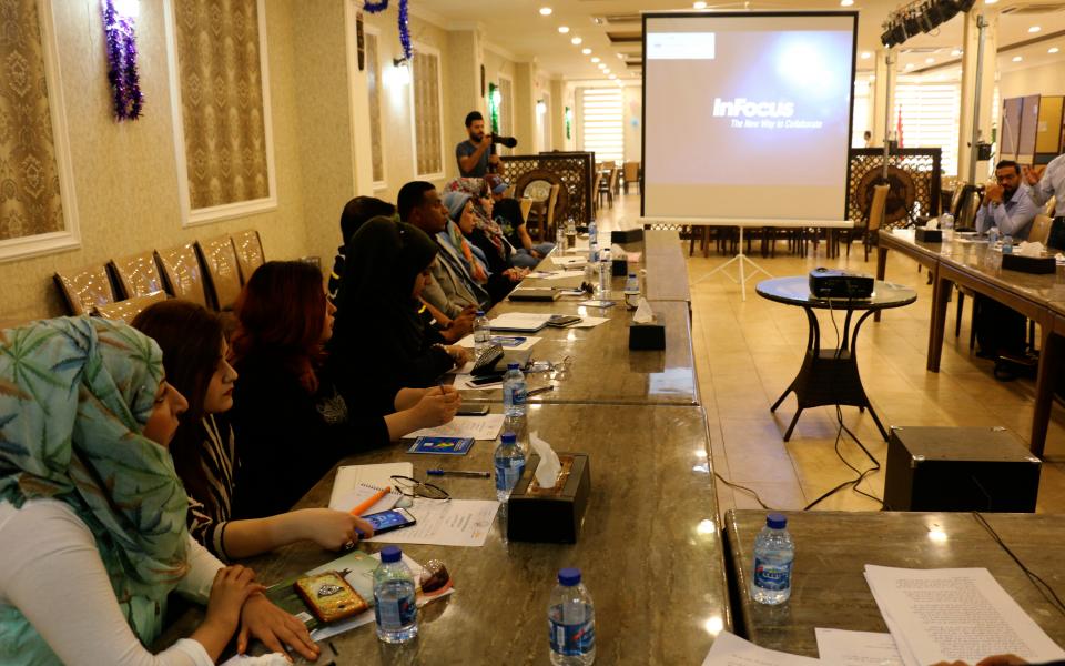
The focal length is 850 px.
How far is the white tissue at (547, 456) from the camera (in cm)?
161.9
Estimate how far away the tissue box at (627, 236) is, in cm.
609.8
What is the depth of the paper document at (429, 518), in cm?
167.4
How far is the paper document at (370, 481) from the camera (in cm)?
193.0
